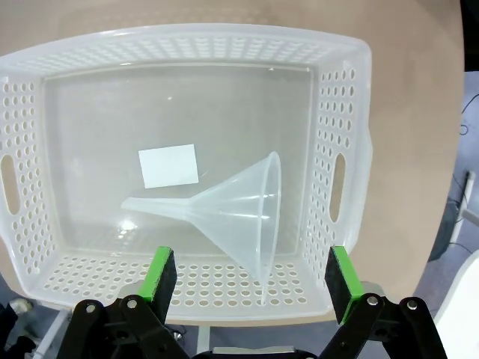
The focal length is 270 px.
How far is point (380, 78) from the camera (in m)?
0.228
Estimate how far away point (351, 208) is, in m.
0.183
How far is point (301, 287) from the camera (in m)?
0.234
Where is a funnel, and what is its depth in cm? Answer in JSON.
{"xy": [240, 212], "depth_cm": 24.0}
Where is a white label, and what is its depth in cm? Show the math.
Location: (168, 165)
Edges: (141, 169), (196, 163)
Size in the image = sqrt((196 - 141)^2 + (169 - 163)^2) = 55 px
Actual size: about 5.1 cm
Depth = focal length * actual size / size in the image = 270 * 5.1 / 55 = 25.0 cm
